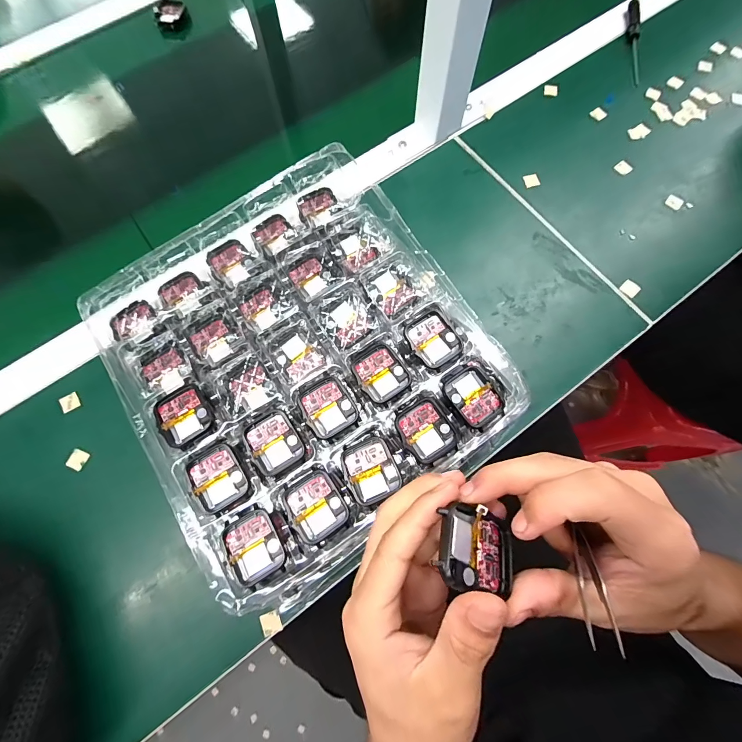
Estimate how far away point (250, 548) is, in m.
0.233
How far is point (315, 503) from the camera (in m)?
0.234
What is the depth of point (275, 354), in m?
0.256
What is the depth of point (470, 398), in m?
0.257
